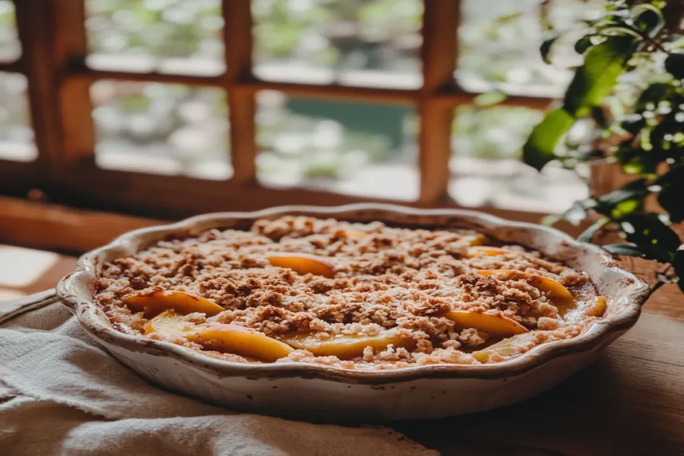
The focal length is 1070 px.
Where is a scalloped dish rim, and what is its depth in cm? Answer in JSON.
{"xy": [520, 363], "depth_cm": 44.4}
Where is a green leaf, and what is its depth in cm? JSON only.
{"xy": [598, 75], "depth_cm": 55.3}
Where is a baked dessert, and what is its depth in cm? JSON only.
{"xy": [347, 294], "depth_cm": 53.4}
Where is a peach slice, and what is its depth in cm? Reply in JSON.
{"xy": [345, 344], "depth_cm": 48.6}
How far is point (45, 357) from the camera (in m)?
0.498
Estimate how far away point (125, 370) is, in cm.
49.6
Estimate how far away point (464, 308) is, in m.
0.508
